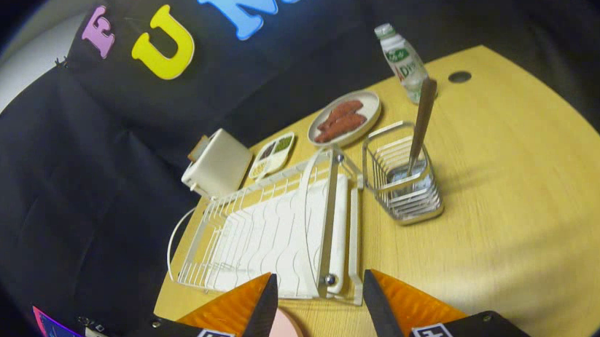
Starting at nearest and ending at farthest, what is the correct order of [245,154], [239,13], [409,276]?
[409,276]
[239,13]
[245,154]

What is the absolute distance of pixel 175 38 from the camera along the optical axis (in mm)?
634

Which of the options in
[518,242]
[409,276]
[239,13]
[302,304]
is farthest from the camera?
[239,13]

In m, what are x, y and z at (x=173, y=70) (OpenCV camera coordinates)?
(-0.482, -0.426, 0.741)

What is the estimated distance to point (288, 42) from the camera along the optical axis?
0.605 m

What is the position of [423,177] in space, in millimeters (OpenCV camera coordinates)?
(125, 10, 220)

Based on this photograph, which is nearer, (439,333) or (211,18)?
(439,333)

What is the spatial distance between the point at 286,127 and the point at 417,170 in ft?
2.066

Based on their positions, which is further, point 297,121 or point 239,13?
point 297,121

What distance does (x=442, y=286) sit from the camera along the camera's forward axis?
0.171 meters

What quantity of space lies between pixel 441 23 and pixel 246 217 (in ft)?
2.510

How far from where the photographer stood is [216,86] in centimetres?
77.2

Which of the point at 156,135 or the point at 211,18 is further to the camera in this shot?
the point at 156,135

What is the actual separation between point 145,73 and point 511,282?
46.65 inches

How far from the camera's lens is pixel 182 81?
0.772 meters

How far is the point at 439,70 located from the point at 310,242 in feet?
1.761

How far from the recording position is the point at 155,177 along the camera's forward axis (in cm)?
109.6

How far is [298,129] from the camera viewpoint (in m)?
0.767

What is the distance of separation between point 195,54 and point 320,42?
0.432 metres

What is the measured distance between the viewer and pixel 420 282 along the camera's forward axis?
0.192 meters

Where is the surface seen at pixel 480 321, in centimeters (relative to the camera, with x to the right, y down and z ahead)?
(6.8, 6.7, 5.2)

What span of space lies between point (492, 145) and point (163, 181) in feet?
4.336

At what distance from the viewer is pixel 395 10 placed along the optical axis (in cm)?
44.6
